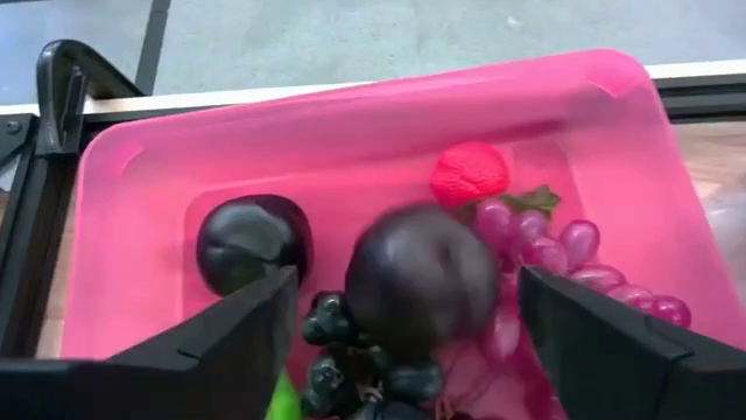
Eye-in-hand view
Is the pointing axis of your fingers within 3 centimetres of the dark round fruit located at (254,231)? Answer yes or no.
No

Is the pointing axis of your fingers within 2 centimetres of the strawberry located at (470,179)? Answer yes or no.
No

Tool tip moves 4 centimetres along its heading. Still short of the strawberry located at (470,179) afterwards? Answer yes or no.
Yes

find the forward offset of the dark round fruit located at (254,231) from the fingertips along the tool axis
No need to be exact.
The dark round fruit located at (254,231) is 6 centimetres ahead.

